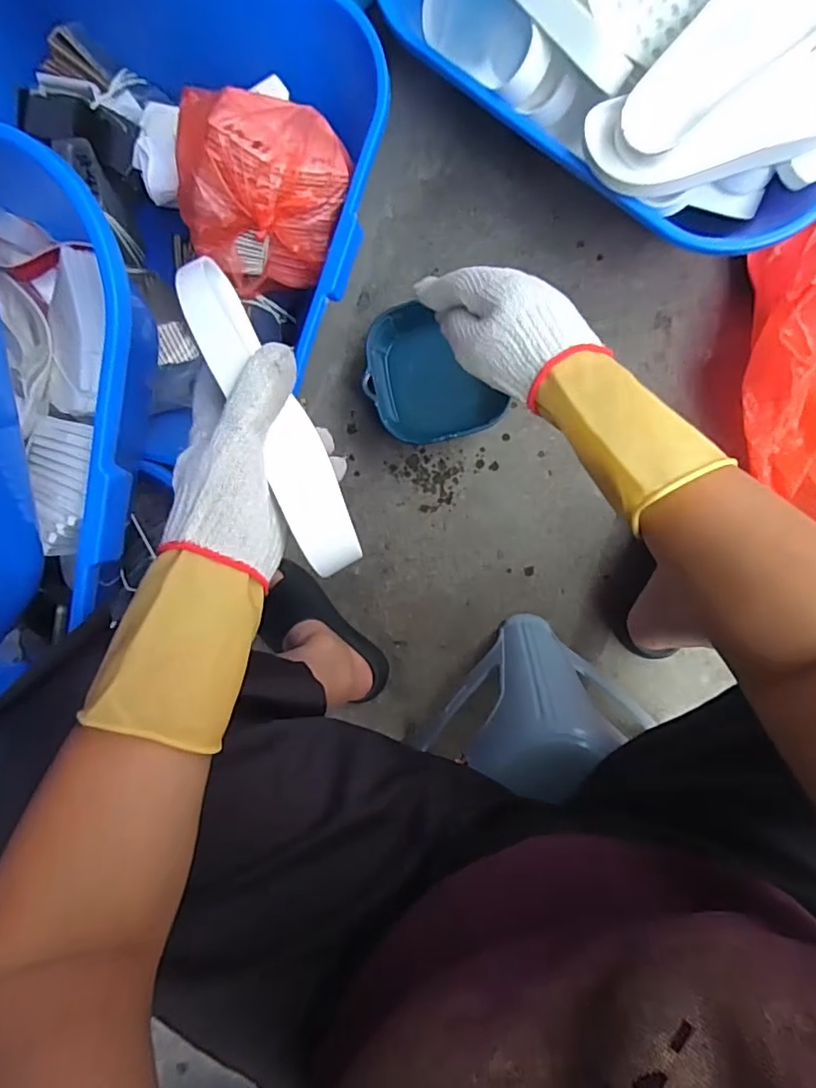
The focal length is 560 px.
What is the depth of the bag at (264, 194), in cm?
59.0
